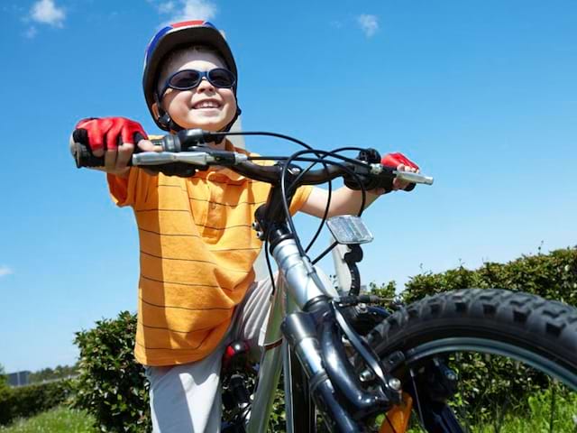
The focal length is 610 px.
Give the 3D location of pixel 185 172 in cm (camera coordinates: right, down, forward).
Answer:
(-29, -12, 169)

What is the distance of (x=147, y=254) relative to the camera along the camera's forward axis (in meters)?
2.46

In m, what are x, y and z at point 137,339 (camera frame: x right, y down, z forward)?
(-0.62, 0.51, 2.53)

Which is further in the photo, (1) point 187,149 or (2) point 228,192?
(2) point 228,192

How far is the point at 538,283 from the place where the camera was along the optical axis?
21.3 feet

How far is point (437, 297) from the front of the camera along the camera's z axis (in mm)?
1419

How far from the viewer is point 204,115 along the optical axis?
2.58 meters

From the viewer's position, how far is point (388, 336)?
1.50m

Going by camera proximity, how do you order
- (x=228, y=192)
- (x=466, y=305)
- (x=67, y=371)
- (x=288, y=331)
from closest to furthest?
(x=466, y=305) → (x=288, y=331) → (x=228, y=192) → (x=67, y=371)

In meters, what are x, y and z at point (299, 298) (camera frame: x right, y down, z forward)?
(0.03, 0.22, 1.62)

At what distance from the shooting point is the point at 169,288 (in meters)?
2.40

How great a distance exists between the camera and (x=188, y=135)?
65.5 inches

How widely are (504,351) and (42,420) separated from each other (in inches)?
428

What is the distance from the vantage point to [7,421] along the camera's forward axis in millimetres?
17969

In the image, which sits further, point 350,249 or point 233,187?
point 233,187

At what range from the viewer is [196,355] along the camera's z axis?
2.41 m

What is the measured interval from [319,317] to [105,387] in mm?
3610

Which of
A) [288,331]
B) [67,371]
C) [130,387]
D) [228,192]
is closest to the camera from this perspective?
[288,331]

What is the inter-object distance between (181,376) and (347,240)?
1095mm

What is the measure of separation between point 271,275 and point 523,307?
0.96 m

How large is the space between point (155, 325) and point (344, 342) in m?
1.12

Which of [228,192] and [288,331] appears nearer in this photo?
[288,331]

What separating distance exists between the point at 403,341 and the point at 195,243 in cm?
115
